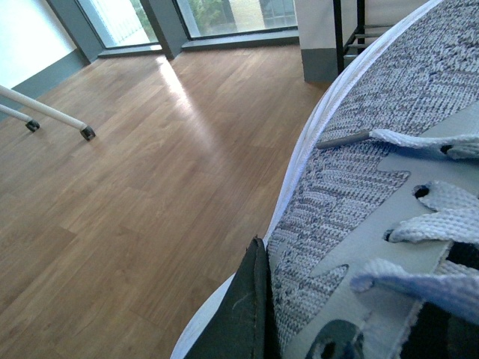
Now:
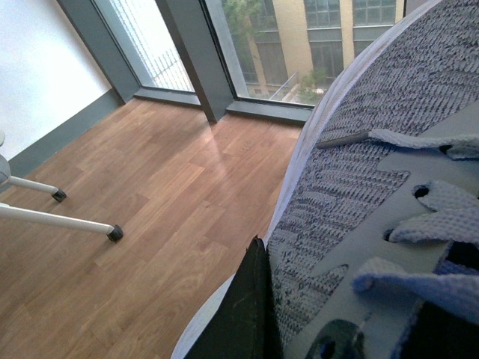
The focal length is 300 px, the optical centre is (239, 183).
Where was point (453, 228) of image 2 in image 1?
on the gripper
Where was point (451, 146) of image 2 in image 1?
on the gripper
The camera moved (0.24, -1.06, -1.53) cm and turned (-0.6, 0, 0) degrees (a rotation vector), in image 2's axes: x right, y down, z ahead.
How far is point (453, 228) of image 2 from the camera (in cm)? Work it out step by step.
In image 1: it moves with the camera, so can't triangulate
Depth by eye ≈ 6.0 cm
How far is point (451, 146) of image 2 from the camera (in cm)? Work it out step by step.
In image 1: it moves with the camera, so can't triangulate
Depth by eye ≈ 7.2 cm
